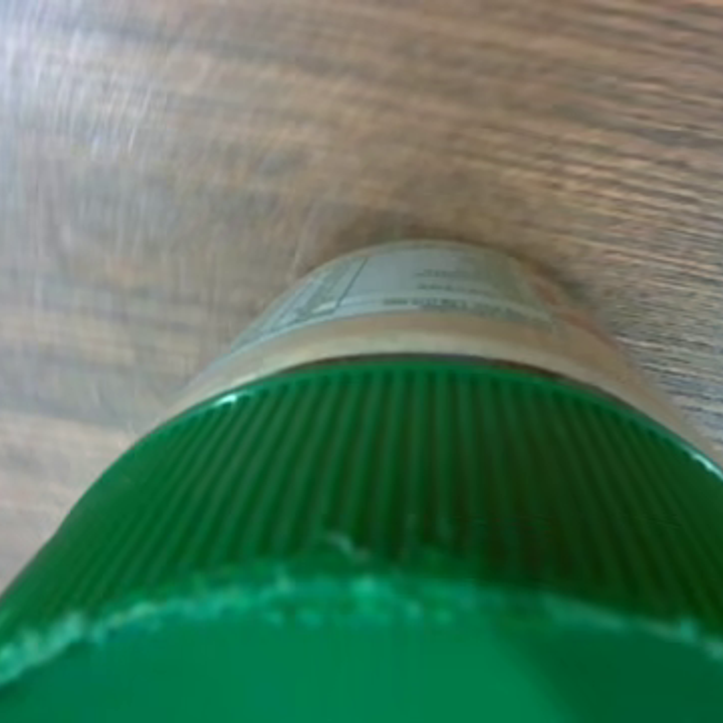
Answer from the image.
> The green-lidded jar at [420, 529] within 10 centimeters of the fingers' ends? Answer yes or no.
yes
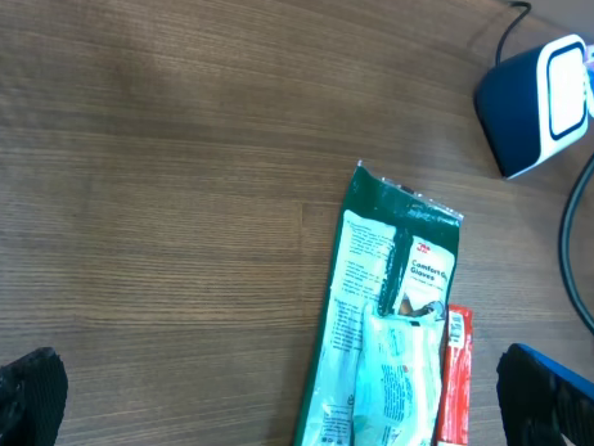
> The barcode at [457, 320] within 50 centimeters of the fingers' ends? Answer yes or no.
yes
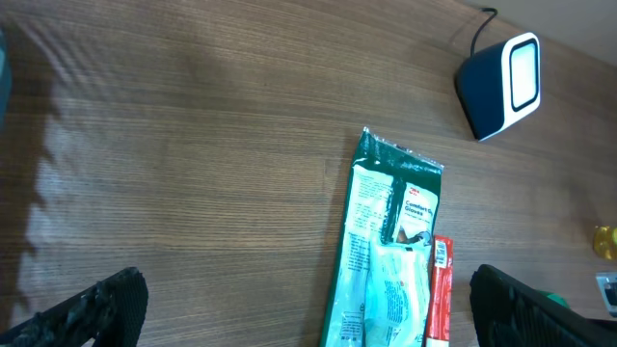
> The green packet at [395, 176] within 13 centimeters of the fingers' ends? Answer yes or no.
no
